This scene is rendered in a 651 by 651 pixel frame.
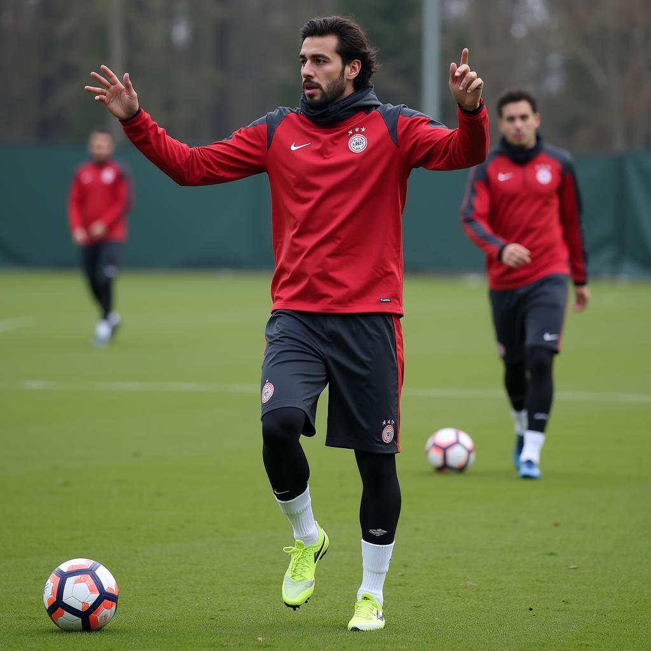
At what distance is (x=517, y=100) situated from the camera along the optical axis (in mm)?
16797

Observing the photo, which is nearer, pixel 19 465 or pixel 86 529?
pixel 86 529

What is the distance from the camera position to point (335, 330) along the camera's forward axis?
32.8ft

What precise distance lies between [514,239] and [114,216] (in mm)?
15909

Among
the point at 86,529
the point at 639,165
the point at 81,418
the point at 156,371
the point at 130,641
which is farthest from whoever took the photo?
the point at 639,165

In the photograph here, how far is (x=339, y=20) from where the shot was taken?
33.7 ft

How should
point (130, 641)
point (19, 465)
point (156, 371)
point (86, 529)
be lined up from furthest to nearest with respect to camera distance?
point (156, 371) → point (19, 465) → point (86, 529) → point (130, 641)

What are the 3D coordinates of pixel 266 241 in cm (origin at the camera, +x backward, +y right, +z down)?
(-5934, -141, -200)

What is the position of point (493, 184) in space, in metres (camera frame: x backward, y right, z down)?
(-17.03, 1.14, -0.96)

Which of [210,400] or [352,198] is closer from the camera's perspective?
[352,198]

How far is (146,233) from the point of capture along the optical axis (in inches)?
2355

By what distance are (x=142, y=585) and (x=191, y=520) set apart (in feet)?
8.77

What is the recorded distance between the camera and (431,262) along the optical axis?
5825 cm

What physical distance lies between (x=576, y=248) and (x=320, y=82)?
708cm

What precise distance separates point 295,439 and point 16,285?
43752 mm

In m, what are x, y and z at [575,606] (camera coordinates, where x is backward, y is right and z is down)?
(-10.52, 1.05, 1.18)

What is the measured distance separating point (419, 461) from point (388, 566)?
7.64 meters

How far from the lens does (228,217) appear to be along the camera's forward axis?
193ft

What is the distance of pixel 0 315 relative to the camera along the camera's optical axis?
4031cm

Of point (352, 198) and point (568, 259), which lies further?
point (568, 259)

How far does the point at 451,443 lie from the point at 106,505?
305 cm

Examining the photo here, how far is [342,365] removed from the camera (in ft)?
32.8

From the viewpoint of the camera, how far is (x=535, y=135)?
17.3 metres
